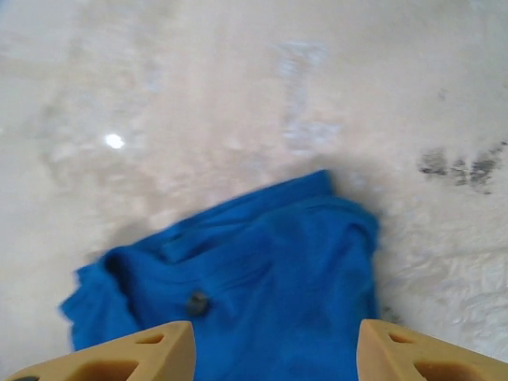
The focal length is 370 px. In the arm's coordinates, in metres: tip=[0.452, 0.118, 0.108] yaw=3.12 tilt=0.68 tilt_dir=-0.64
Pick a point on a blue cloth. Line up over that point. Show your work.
Blue cloth: pixel (279, 256)
Where the gripper would land: (377, 268)
Error right in the picture ≈ -0.043 m
Error up in the picture ≈ 0.002 m
Picture right, in the arm's axes = (cos(yaw), sin(yaw)) = (cos(3.12), sin(3.12)) = (-1.000, 0.022)
Picture up, in the arm's axes = (-sin(yaw), cos(yaw)) = (-0.022, -1.000)
Move = error right * picture right + error up * picture up = -0.043 * (-1.000, 0.022) + 0.002 * (-0.022, -1.000) = (0.043, -0.003) m
Goal = tip + move = (0.452, 0.118) + (0.043, -0.003) = (0.495, 0.115) m
Distance to move = sqrt(0.043^2 + (-0.003)^2) = 0.043 m
Already lined up (within 0.02 m)? 0.043 >= 0.02, so no
